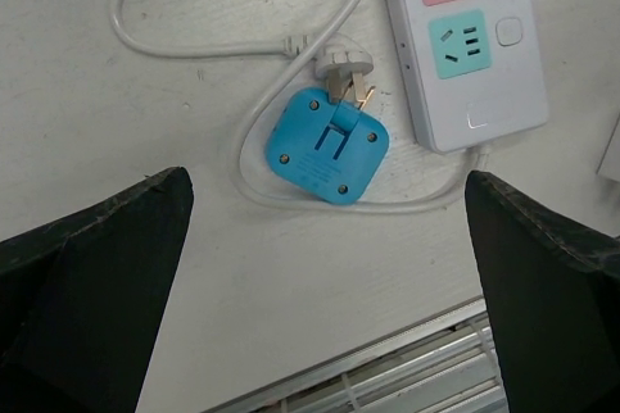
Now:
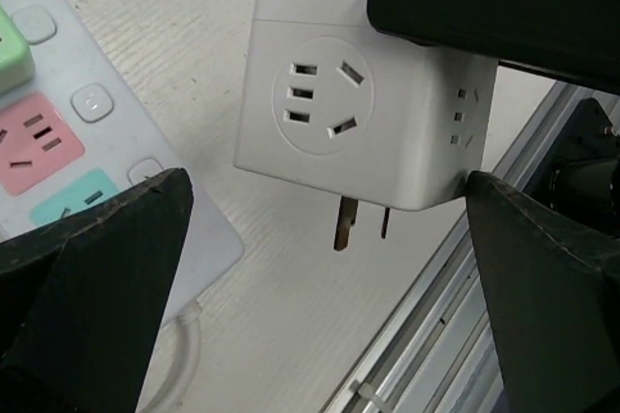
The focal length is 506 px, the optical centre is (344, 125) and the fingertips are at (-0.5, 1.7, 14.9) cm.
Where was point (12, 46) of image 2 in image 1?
out of view
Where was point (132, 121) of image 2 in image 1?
out of view
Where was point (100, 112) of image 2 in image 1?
out of view
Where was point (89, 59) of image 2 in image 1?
out of view
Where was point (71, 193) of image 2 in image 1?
[456, 19]
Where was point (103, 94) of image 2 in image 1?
out of view
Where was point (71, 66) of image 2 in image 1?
out of view
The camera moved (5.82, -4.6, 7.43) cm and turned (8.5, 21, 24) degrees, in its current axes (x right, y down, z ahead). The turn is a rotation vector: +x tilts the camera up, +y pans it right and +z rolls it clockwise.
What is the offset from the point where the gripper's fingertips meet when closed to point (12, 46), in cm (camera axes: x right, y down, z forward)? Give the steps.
Match in image 1: out of view, so can't triangulate
Depth by eye ≈ 17.7 cm
Right of the camera ≈ -11.8 cm
Down from the camera ≈ -2.8 cm
Offset = (right, down, depth) − fingertips = (-11.8, -2.8, 17.7) − (-0.5, 1.7, 14.9) = (-11.3, -4.5, 2.8) cm
Would the fingertips close on that exact spot? no
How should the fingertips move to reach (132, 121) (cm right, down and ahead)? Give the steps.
Match in image 1: out of view, so can't triangulate
Depth by eye ≈ 23.7 cm
Right of the camera = (x − centre x) × depth / focal length = (132 − 344) × 23.7 / 506 = -9.9 cm
Down from the camera = (y − centre y) × depth / focal length = (121 − 125) × 23.7 / 506 = -0.2 cm
Offset = (right, down, depth) − fingertips = (-9.9, -0.2, 23.7) − (-0.5, 1.7, 14.9) = (-9.4, -1.9, 8.8) cm
Would the fingertips close on that exact spot? no
